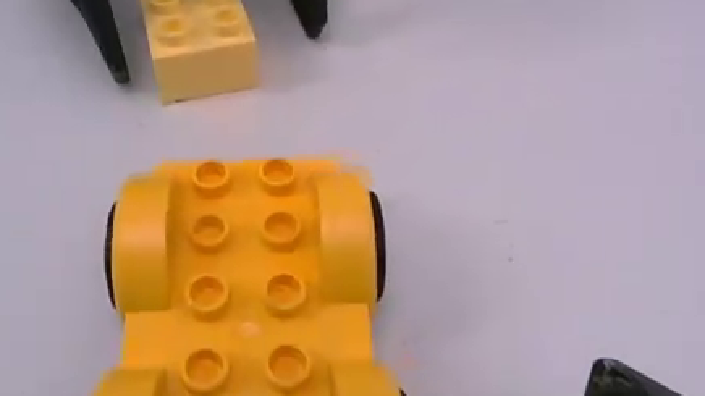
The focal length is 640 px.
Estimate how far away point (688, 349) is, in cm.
14.5
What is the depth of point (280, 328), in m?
0.129
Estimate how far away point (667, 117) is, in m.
0.193
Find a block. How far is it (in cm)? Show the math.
Pixel: (201, 39)
Edge pixels: (151, 48), (251, 29)
Span in the image = √((251 - 151)² + (48 - 29)²) = 102 px
True span ≈ 3.1 cm
Distance = focal length · true span / span in the image = 640 · 3.1 / 102 = 19.5 cm
